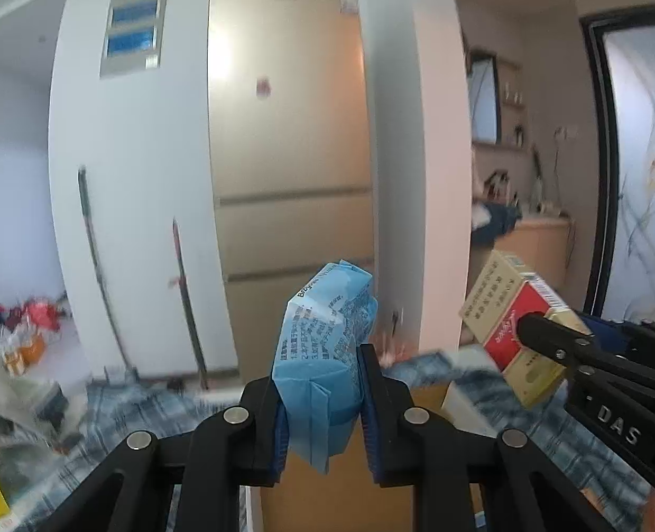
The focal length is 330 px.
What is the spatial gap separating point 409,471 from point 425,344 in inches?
56.94

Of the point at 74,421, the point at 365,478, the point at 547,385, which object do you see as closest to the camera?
the point at 547,385

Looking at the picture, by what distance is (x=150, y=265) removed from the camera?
1.41 metres

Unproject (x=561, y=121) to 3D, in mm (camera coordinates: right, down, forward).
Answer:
(1502, -933, 1534)

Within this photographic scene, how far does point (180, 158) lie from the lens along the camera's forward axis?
133.1 centimetres

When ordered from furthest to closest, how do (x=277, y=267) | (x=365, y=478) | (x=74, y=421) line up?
(x=277, y=267), (x=74, y=421), (x=365, y=478)

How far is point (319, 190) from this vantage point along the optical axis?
40.45 inches

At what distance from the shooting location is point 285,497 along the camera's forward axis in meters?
0.26

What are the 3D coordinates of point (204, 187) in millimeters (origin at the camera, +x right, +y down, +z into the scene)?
(-567, -361, 1396)

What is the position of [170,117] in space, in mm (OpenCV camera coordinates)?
(-724, -687, 1265)

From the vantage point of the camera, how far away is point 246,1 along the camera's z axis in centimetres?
78.9

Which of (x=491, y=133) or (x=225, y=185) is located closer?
(x=225, y=185)

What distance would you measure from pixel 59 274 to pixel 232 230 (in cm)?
303.9

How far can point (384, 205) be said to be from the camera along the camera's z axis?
1.59 m

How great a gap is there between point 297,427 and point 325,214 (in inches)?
38.68

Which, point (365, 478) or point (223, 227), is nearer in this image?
point (365, 478)

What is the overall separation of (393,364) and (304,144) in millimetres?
748

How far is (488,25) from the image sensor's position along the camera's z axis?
150.1 cm

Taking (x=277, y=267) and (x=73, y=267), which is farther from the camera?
(x=73, y=267)

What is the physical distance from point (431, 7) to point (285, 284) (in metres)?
1.30

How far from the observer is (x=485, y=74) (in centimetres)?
163.7

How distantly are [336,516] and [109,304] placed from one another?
161.6 centimetres

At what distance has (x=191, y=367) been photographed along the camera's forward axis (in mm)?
1590
